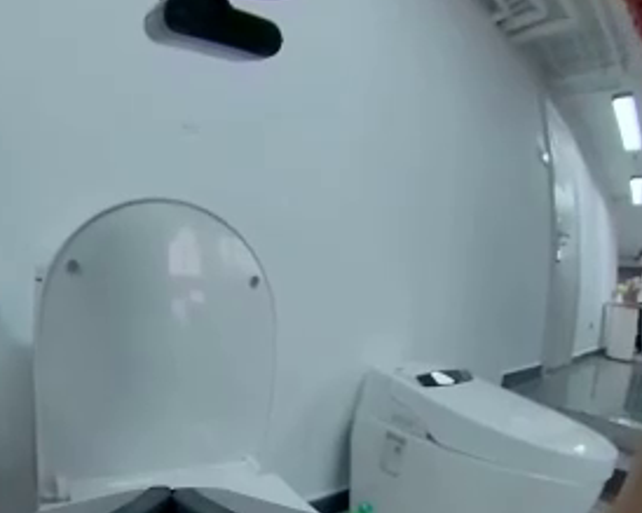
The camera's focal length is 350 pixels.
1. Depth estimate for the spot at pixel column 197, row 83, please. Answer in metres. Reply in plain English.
The camera is separated from the spot at pixel column 197, row 83 by 0.76 m.
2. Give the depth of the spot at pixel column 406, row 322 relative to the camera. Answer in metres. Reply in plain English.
From the viewpoint of this photo, the spot at pixel column 406, row 322 is 1.25 m away.
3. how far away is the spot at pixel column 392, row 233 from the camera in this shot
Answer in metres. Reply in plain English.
The distance between the camera and the spot at pixel column 392, row 233 comes out to 1.20 m.
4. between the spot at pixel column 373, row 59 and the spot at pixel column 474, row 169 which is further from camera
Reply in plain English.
Of the pair the spot at pixel column 373, row 59 and the spot at pixel column 474, row 169, the one farther out is the spot at pixel column 474, row 169.
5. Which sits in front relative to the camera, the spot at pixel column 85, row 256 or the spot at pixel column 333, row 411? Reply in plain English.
Between the spot at pixel column 333, row 411 and the spot at pixel column 85, row 256, the nearer to the camera turns out to be the spot at pixel column 85, row 256.
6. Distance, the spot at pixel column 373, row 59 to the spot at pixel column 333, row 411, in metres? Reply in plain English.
Straight-line distance, the spot at pixel column 373, row 59 to the spot at pixel column 333, row 411: 1.12 m.
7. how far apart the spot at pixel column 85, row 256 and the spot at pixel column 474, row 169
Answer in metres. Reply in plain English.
The direct distance between the spot at pixel column 85, row 256 and the spot at pixel column 474, row 169 works out to 1.67 m.
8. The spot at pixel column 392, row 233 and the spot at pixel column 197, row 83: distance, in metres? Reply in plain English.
A straight line from the spot at pixel column 392, row 233 to the spot at pixel column 197, row 83 would be 0.73 m long.
